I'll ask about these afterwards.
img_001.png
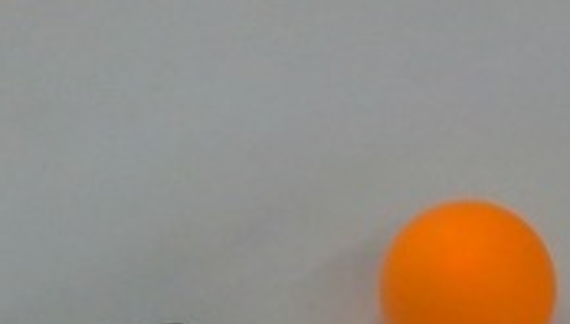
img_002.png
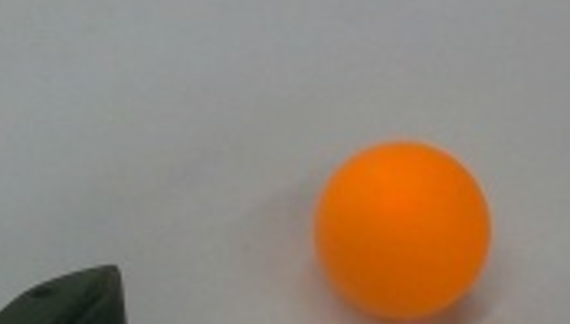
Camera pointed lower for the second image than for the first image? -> yes
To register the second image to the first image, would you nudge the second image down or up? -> down
